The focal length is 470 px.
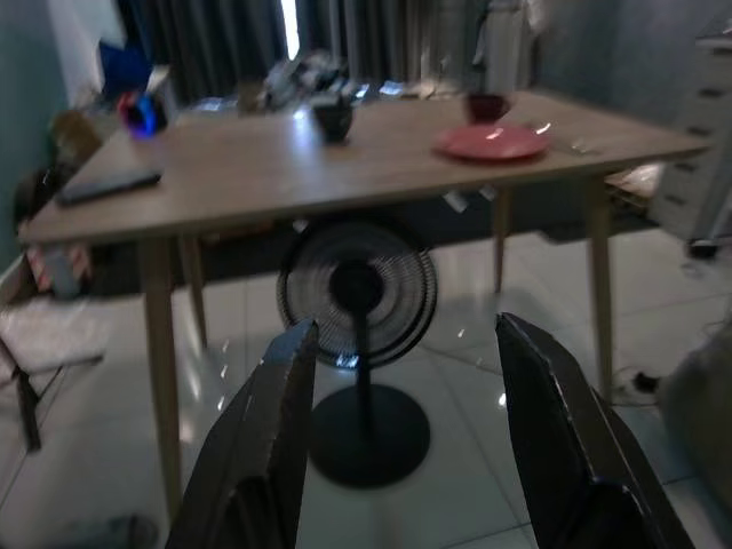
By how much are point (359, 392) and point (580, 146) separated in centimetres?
68.5

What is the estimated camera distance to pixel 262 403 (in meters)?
0.082

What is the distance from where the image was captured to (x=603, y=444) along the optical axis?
0.234 feet

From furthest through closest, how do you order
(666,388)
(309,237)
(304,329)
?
(666,388) > (309,237) > (304,329)

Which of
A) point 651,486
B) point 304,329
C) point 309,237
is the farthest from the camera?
point 309,237

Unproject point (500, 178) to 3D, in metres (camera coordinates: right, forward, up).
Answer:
(0.208, 0.755, 0.153)

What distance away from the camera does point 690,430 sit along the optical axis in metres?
1.010

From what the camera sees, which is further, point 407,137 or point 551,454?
point 407,137

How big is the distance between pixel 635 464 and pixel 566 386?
15mm

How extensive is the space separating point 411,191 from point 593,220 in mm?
465

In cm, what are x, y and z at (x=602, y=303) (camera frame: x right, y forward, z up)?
(51.8, 105.4, -6.5)

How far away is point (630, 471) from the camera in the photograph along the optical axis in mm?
68

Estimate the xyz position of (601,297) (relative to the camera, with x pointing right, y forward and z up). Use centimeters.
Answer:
(51.3, 104.8, -5.2)

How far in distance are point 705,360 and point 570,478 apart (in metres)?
1.160

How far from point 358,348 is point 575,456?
35.05 inches

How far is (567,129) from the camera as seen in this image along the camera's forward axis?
92.6 centimetres

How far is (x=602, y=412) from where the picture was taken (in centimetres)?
7.6

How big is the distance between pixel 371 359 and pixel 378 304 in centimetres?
11.3

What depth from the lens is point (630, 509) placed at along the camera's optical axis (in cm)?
6.5

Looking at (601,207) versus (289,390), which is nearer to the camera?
(289,390)

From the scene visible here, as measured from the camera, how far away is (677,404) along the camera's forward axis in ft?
3.509

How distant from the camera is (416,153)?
856 millimetres

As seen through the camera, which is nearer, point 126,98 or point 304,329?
point 304,329
